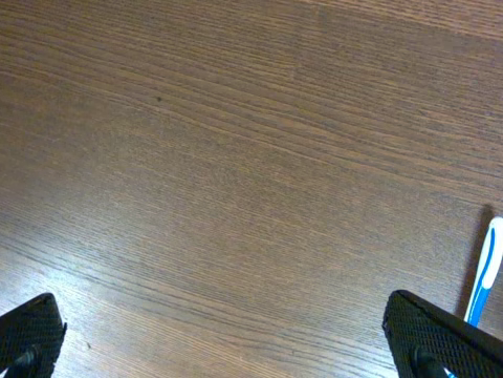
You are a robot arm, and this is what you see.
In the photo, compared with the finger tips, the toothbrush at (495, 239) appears higher.
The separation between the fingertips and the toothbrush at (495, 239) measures 22.8 cm.
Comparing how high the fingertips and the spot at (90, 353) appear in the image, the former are higher.
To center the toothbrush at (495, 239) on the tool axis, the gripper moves 18.4 cm to the right and 6.0 cm down.
